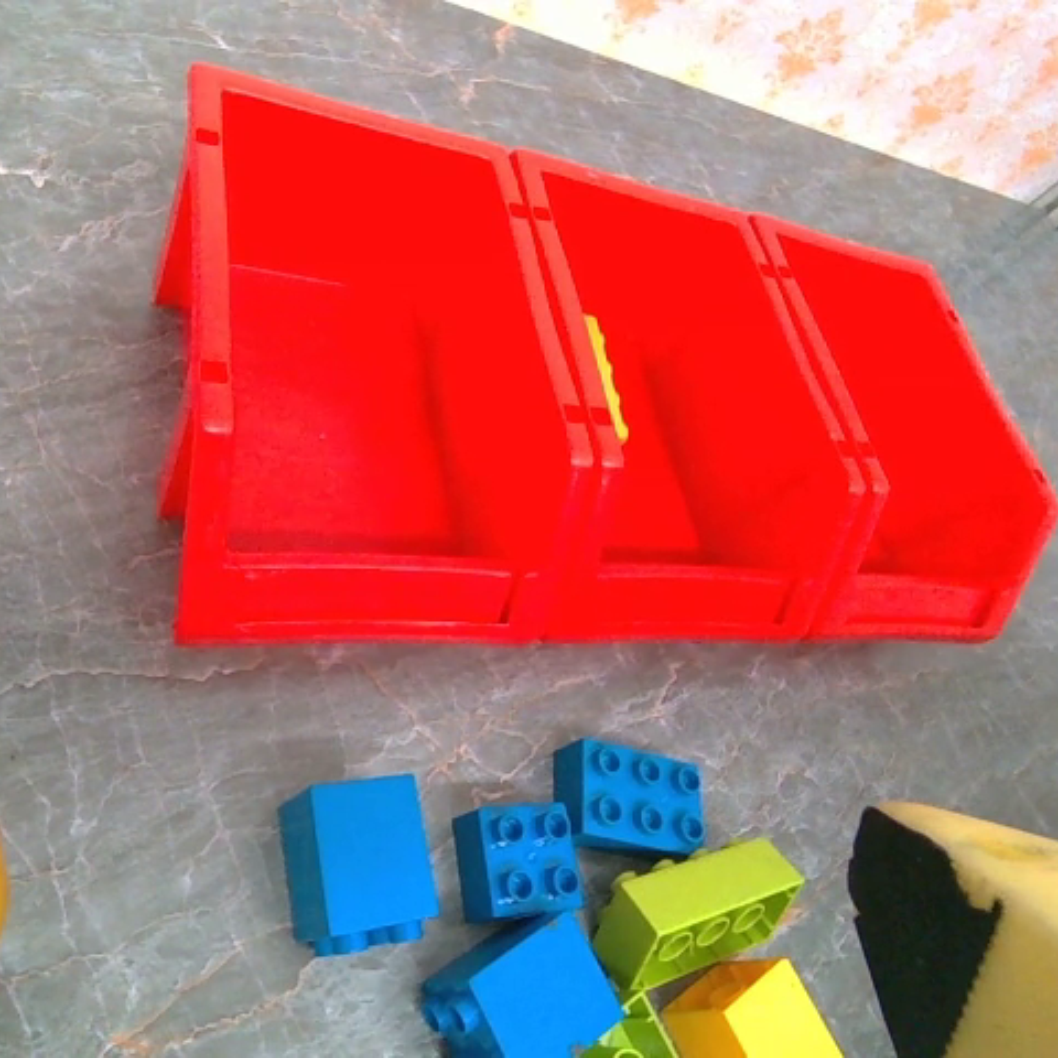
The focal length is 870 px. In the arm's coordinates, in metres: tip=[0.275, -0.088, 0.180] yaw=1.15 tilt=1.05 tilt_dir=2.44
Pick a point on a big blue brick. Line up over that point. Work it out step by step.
Big blue brick: pixel (355, 836)
Where the gripper would land: (151, 964)
Error right in the picture ≈ 0.044 m
Error up in the picture ≈ 0.032 m
Picture right, in the arm's axes = (cos(yaw), sin(yaw)) = (cos(1.15), sin(1.15)) = (0.408, 0.913)
Picture up, in the arm's axes = (-sin(yaw), cos(yaw)) = (-0.913, 0.408)
Move = error right × picture right + error up × picture up = 0.044 × (0.408, 0.913) + 0.032 × (-0.913, 0.408) = (-0.011, 0.053) m
Target = tip + move = (0.275, -0.088) + (-0.011, 0.053) = (0.264, -0.035) m
Length of the move = √((-0.011)² + 0.053²) = 0.054 m
Lined up before moving (within 0.02 m)? 0.054 ≥ 0.02, so no
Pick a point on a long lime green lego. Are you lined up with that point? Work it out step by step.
Long lime green lego: pixel (677, 915)
Where the gripper would land: (151, 964)
Error right in the picture ≈ 0.145 m
Error up in the picture ≈ 0.016 m
Picture right, in the arm's axes = (cos(yaw), sin(yaw)) = (cos(1.15), sin(1.15)) = (0.408, 0.913)
Picture up, in the arm's axes = (-sin(yaw), cos(yaw)) = (-0.913, 0.408)
Move = error right × picture right + error up × picture up = 0.145 × (0.408, 0.913) + 0.016 × (-0.913, 0.408) = (0.045, 0.139) m
Target = tip + move = (0.275, -0.088) + (0.045, 0.139) = (0.320, 0.051) m
Length of the move = √(0.045² + 0.139²) = 0.146 m
Lined up (within 0.02 m)? 0.146 ≥ 0.02, so no
